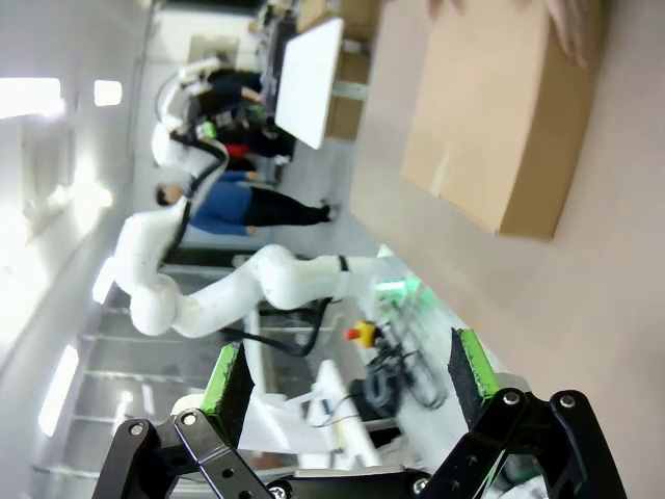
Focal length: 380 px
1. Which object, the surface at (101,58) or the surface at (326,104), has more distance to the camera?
the surface at (101,58)
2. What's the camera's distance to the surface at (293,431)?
approximately 103.6 cm
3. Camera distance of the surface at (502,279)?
approximately 52.0 cm
